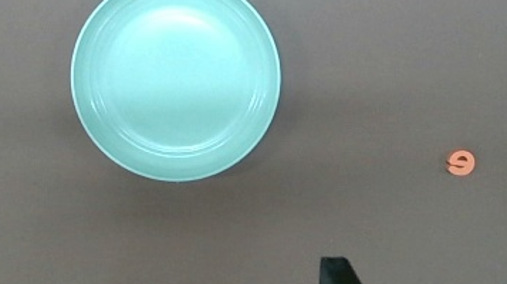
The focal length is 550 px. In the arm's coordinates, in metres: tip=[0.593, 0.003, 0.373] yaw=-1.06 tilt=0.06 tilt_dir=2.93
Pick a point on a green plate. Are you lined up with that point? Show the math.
Green plate: at (175, 58)
Going straight down, the gripper lands at: (197, 74)
Error right in the picture ≈ -0.021 m
Error up in the picture ≈ 0.015 m
Picture right, in the arm's axes = (cos(yaw), sin(yaw)) = (cos(-1.06), sin(-1.06)) = (0.489, -0.872)
Picture up, in the arm's axes = (-sin(yaw), cos(yaw)) = (0.872, 0.489)
Move = error right × picture right + error up × picture up = -0.021 × (0.489, -0.872) + 0.015 × (0.872, 0.489) = (0.003, 0.026) m
Target = tip + move = (0.593, 0.003) + (0.003, 0.026) = (0.596, 0.029) m
Distance to move = √(0.003² + 0.026²) = 0.026 m
Lined up (within 0.02 m)? 0.026 ≥ 0.02, so no
